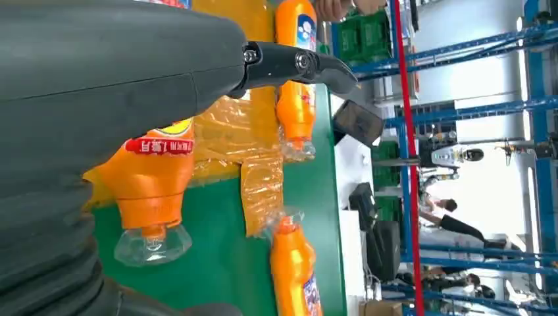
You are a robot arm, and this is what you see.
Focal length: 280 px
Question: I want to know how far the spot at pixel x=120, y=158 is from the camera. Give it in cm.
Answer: 22.6 cm.

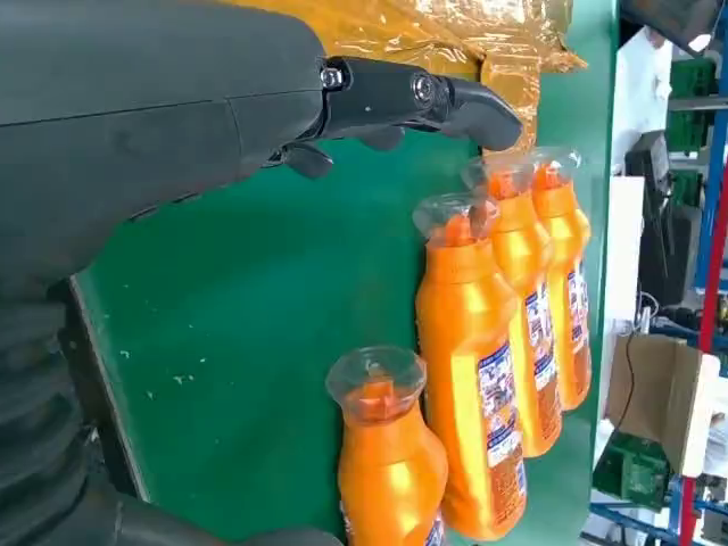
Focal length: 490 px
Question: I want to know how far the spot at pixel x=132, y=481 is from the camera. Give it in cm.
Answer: 22.7 cm.

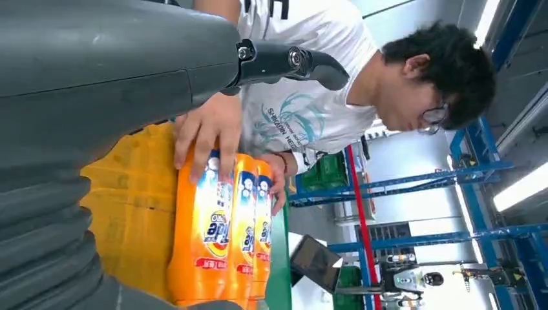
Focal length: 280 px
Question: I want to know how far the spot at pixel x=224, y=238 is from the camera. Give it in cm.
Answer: 42.8 cm.

